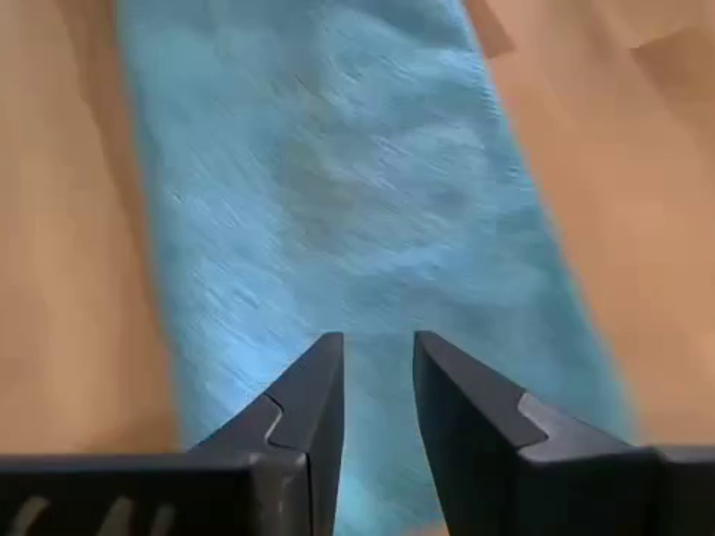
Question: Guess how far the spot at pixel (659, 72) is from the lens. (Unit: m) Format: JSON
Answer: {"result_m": 0.210}

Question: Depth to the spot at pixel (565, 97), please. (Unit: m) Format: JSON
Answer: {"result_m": 0.207}

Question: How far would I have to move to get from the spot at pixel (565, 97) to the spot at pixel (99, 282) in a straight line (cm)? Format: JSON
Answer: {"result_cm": 20.4}

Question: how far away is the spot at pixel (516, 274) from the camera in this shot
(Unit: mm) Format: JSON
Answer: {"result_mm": 183}

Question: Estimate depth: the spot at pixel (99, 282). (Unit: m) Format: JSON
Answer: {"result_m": 0.183}

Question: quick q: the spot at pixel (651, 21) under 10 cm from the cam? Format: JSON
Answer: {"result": false}

